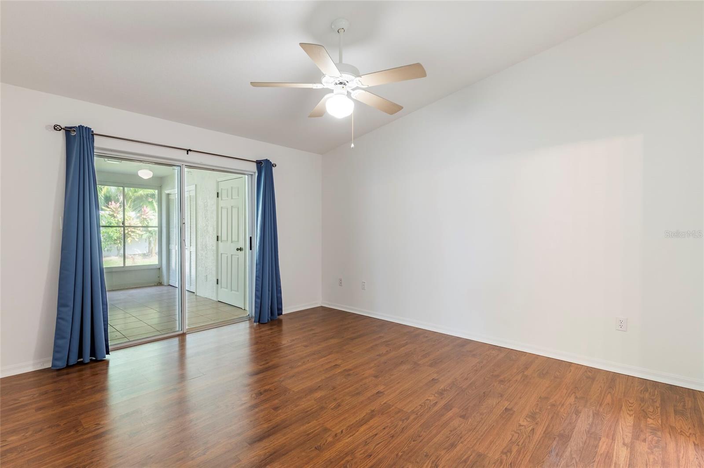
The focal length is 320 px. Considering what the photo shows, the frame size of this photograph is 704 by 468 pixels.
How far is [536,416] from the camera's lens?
223 cm

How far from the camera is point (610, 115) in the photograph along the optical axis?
2949 mm

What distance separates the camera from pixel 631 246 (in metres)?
2.86

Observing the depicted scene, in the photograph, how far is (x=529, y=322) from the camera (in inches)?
134

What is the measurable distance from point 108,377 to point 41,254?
1.32 m

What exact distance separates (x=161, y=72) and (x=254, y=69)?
2.69 feet

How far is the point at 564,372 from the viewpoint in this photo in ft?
9.55

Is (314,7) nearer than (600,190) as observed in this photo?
Yes

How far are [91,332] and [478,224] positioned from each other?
4.20 metres

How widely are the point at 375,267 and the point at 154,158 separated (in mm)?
3181

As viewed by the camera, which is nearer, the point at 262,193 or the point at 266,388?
the point at 266,388

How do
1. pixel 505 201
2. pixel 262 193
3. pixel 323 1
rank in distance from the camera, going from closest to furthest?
pixel 323 1, pixel 505 201, pixel 262 193

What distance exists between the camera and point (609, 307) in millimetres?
2963

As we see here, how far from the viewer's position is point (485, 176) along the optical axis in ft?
12.2

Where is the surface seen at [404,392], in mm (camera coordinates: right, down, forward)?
(416, 1252, 2541)

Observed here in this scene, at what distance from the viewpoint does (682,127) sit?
8.66 ft

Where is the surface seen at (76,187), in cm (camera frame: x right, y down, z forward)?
(-261, -44, 304)

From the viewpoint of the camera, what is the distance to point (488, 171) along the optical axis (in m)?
3.70

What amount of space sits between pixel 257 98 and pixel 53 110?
1.87 metres

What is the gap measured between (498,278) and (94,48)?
428 cm

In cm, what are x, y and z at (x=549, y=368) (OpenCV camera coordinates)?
(184, 125, 299)

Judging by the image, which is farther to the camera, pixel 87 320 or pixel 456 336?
pixel 456 336

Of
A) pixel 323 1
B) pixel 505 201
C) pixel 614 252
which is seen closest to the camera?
pixel 323 1
